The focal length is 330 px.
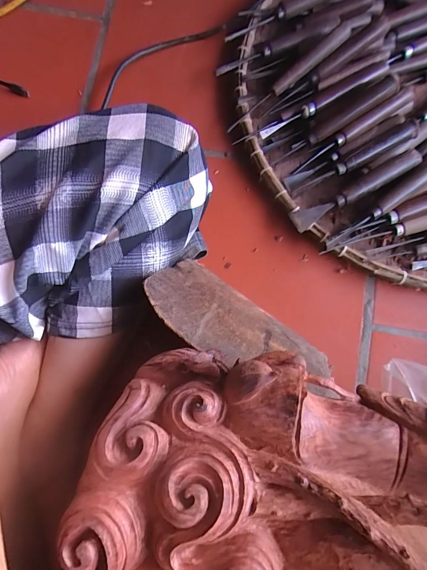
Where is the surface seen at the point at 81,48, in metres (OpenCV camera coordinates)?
(-0.214, -0.383, 0.530)

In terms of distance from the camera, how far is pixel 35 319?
316 millimetres

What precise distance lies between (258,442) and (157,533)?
7.1 centimetres

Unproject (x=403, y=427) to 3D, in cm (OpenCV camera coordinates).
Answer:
(11.3, 8.4, 19.4)

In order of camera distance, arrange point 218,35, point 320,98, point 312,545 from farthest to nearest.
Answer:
point 218,35, point 320,98, point 312,545

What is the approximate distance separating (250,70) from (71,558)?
508 millimetres

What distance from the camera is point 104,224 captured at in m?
0.284

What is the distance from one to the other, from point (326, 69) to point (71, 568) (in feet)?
1.699

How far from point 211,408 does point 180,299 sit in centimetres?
11.7

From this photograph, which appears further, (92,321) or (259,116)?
(259,116)

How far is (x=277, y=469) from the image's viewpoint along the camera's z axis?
176 millimetres

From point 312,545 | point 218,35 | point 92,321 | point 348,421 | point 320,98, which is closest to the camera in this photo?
point 312,545

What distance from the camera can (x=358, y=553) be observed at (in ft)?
0.521

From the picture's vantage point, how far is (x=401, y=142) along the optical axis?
394 millimetres

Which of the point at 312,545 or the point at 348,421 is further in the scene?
the point at 348,421

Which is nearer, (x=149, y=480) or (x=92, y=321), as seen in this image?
(x=149, y=480)

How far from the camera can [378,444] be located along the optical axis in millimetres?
188

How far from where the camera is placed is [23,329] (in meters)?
0.286

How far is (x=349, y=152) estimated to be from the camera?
40.1 centimetres

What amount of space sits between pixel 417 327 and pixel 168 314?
12.12 inches

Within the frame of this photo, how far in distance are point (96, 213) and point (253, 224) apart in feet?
0.661

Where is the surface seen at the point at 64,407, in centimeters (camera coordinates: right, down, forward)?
(-15.0, 12.3, 32.9)

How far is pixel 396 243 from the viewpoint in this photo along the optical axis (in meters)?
0.400
